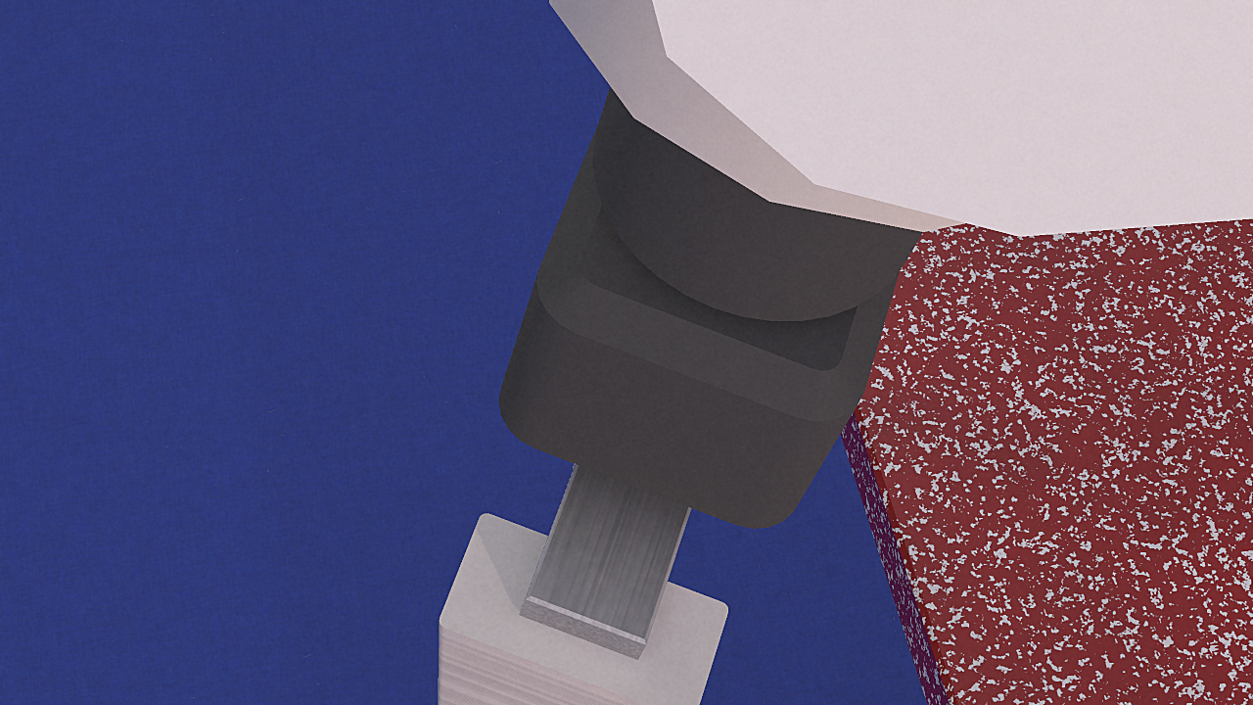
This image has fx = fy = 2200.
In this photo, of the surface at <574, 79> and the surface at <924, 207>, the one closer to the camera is the surface at <924, 207>.
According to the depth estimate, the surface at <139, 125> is 1.82 meters from the camera.
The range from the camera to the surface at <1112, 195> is 0.19 meters.
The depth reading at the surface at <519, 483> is 1.62 meters.
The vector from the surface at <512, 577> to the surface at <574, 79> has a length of 1.58 meters.
